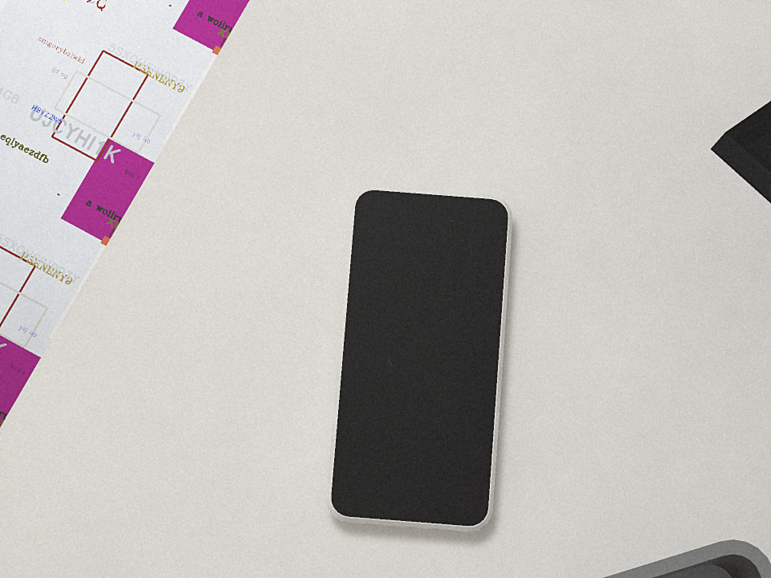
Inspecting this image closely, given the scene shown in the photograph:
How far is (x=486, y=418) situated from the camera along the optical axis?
0.897 meters

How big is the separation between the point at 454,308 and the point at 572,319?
5.2 centimetres

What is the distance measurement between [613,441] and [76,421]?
228mm

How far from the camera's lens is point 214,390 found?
2.976 ft

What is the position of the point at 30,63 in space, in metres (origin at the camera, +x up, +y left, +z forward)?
(0.173, 0.272, 1.627)

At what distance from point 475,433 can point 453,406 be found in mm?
14

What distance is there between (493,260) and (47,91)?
78.7 cm

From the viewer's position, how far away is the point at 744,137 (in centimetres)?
73.9

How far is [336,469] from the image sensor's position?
892 mm

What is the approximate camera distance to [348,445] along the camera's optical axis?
894 millimetres

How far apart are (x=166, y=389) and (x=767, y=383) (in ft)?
0.842

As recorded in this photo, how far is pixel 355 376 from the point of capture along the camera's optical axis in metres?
0.900

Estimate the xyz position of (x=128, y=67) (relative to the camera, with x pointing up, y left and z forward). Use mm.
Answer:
(169, 197, 1627)

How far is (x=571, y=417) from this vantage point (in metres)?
0.905

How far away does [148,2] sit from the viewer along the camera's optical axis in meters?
1.637

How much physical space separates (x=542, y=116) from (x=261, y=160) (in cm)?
12.5

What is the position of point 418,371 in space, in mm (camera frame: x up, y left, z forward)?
(-35, -14, 901)

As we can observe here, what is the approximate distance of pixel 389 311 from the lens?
0.906 m
